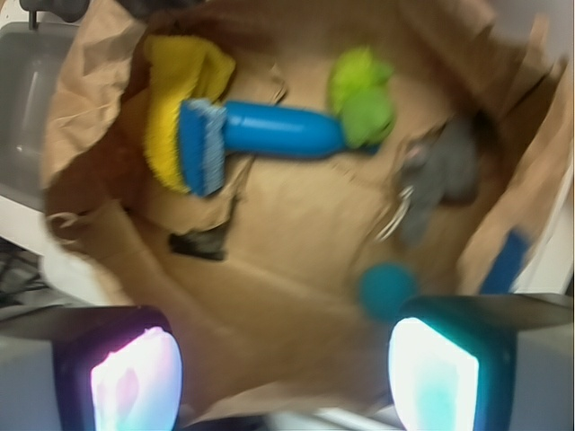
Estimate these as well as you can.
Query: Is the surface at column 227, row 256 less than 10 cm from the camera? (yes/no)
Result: No.
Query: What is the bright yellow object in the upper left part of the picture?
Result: A fuzzy yellow cloth or glove-like item
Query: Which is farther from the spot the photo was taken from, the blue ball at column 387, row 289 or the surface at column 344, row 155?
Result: surface at column 344, row 155
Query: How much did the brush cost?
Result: The photo can't tell us what the brush cost.
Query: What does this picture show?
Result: A view from above, between two glowing gripper fingers, of crumpled brown paper with a blue-handled brush, a yellow cloth-like item, a green toy-like object, a grey object and a round teal object on it.
